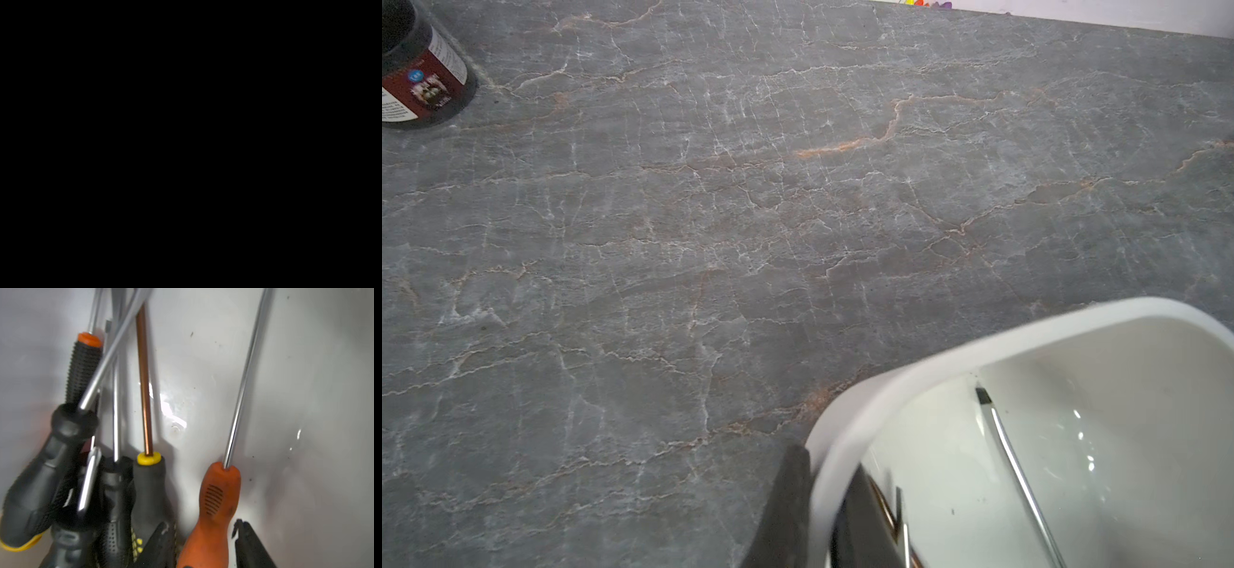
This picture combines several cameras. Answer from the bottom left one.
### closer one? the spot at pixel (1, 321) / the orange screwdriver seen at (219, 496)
spot at pixel (1, 321)

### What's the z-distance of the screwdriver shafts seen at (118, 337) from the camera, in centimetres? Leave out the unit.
9.6

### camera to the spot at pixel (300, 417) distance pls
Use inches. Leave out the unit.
4.0

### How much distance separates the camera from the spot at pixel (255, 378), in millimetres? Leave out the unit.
101

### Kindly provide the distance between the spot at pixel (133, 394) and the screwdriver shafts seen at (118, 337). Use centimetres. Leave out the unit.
2.9

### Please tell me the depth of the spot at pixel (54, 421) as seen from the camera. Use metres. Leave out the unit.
0.098

